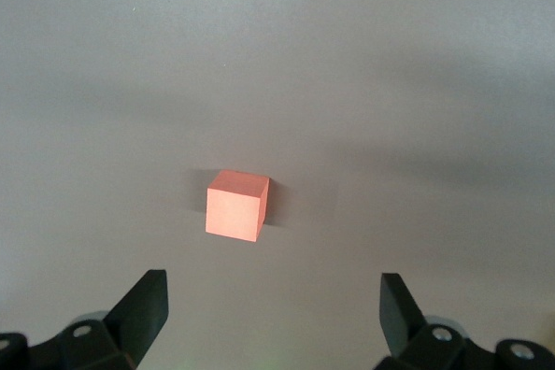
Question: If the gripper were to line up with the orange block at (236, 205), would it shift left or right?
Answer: left

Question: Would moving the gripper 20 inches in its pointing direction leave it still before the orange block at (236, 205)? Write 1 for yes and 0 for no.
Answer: 0

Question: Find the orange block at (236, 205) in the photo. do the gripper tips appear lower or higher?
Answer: lower

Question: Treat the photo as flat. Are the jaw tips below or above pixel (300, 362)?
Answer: above

